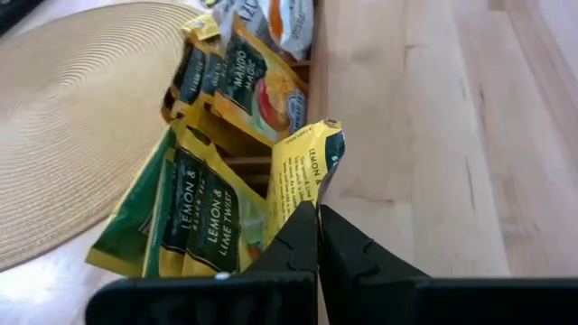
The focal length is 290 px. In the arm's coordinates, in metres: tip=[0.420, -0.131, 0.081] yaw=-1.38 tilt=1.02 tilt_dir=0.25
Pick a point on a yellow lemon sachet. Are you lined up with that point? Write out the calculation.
Yellow lemon sachet: at (306, 176)
Going straight down, the gripper lands at: (321, 275)
Gap right in the image ≈ -0.004 m
Gap up in the image ≈ 0.016 m
Image right, in the arm's axes = (cos(yaw), sin(yaw)) = (cos(-1.38), sin(-1.38)) = (0.190, -0.982)
Image up, in the arm's axes = (-sin(yaw), cos(yaw)) = (0.982, 0.190)
Move = gap right × image right + gap up × image up = -0.004 × (0.190, -0.982) + 0.016 × (0.982, 0.190) = (0.015, 0.007) m
Goal = tip + move = (0.420, -0.131) + (0.015, 0.007) = (0.435, -0.124) m
Length of the move = √(0.015² + 0.007²) = 0.017 m
Lined up (within 0.02 m)? 0.017 < 0.02, so yes
